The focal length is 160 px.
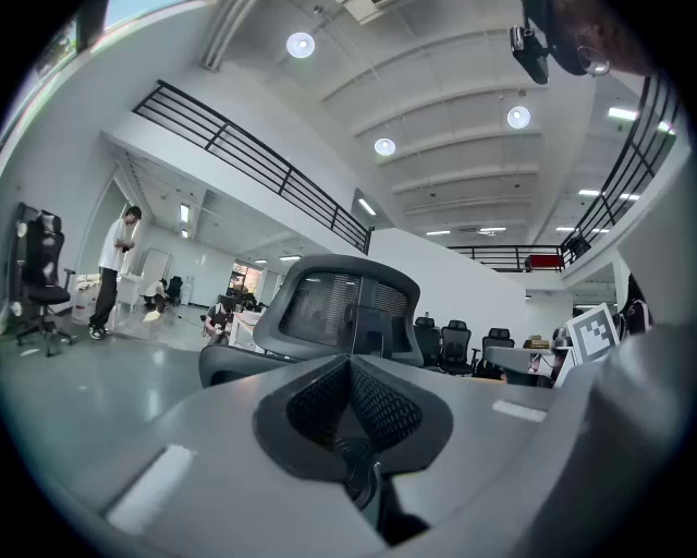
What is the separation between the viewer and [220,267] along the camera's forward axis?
5.924 metres

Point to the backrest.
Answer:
[337,311]

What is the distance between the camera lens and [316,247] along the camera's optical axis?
172.04 inches

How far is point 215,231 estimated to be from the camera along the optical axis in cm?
405.2

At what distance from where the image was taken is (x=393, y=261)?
4367 mm

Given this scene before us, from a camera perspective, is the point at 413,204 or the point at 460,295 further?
the point at 413,204

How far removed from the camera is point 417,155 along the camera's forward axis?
447.8 cm

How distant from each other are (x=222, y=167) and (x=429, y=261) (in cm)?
446.3

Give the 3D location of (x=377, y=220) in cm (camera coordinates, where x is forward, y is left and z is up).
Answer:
(741.1, -139.7, 260.4)

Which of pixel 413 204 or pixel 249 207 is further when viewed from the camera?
pixel 413 204

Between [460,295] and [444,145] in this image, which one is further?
[444,145]

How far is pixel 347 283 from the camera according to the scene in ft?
0.982

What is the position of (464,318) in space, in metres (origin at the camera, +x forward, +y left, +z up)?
(3.021, -2.488, -0.905)

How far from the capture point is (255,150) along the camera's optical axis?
226.0 centimetres

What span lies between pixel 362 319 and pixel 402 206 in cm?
794.8

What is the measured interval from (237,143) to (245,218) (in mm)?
1549

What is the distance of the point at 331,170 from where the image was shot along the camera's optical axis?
374.7 cm

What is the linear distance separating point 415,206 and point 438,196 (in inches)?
45.35
